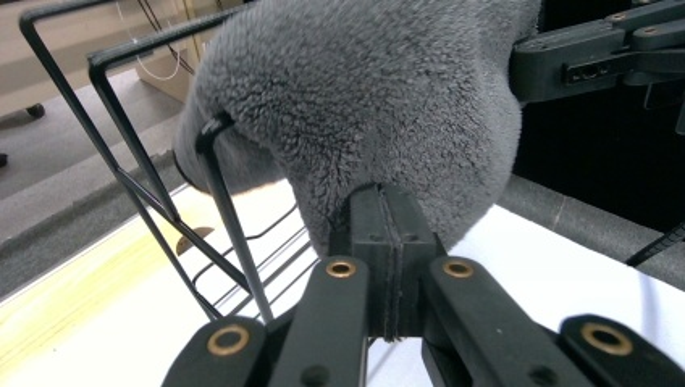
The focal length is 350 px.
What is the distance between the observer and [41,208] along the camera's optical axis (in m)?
1.20

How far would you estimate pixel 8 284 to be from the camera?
101.3cm

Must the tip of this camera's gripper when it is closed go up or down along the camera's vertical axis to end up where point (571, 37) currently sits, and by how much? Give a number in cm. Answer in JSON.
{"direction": "up", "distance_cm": 7.4}

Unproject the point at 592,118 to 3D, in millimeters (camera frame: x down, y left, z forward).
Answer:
(-233, -769, 1074)

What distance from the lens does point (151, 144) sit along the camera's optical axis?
145.9cm

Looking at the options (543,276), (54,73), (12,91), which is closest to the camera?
(54,73)

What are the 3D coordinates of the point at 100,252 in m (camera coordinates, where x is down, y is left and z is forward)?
(0.064, 0.264, 0.379)

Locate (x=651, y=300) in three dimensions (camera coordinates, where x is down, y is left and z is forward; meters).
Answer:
(0.104, -0.300, 0.339)

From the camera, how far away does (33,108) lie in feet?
5.00

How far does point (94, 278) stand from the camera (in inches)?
14.02

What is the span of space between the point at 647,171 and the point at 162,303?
132.4 centimetres

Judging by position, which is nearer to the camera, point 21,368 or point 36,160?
point 21,368

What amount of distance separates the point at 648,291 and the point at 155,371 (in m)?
0.46

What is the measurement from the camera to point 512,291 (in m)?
0.34

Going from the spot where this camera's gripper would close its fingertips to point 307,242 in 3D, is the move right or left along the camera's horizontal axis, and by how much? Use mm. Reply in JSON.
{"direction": "left", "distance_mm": 48}

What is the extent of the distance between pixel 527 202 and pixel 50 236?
1653 mm

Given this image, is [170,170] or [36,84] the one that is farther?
[170,170]

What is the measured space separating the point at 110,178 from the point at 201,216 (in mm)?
1146

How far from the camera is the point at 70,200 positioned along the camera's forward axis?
1.23m

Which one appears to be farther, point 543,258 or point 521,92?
point 543,258

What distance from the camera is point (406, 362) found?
29.5cm

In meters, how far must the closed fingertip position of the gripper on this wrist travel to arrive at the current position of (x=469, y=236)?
0.31

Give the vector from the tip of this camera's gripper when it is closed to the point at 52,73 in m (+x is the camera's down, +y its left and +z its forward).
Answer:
(-0.053, 0.120, 0.019)

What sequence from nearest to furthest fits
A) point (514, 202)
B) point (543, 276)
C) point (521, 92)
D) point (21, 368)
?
1. point (521, 92)
2. point (21, 368)
3. point (543, 276)
4. point (514, 202)

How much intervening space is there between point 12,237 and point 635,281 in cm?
155.8

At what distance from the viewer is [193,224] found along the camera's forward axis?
1.327ft

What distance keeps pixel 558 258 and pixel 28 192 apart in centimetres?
161.8
